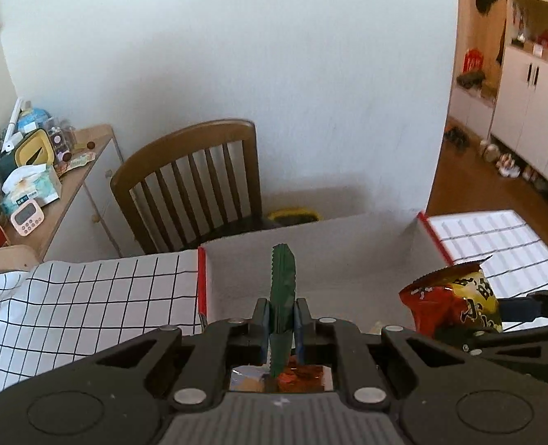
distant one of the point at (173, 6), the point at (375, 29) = point at (375, 29)
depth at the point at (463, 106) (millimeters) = 2286
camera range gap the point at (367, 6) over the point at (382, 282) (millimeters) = 365
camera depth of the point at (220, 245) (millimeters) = 350
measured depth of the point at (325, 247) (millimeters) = 379
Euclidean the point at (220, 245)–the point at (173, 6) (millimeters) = 801
